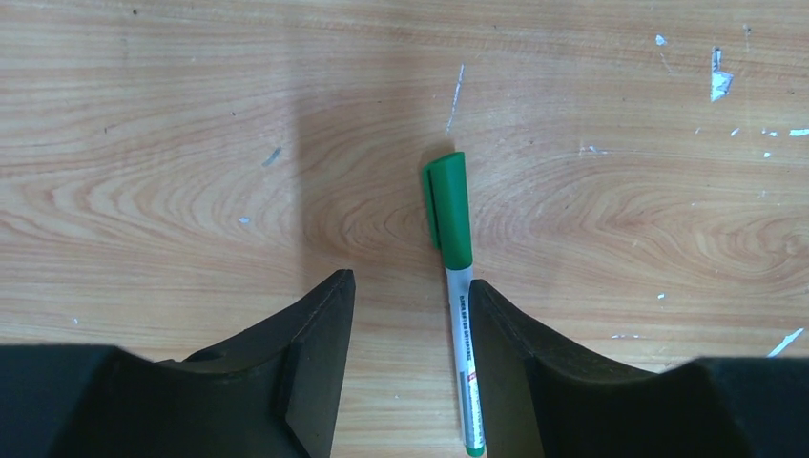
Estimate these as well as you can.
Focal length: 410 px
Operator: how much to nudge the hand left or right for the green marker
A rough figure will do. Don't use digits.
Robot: Right: eleven millimetres
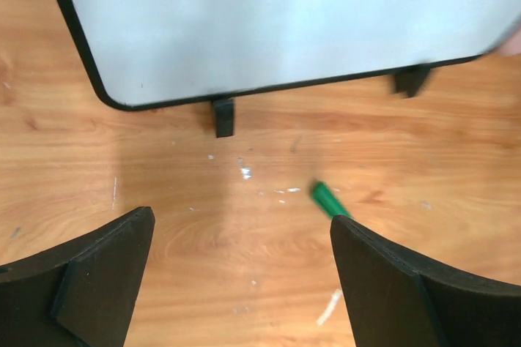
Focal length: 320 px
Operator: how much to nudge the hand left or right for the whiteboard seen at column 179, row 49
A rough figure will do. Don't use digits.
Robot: Left: thirty-four millimetres
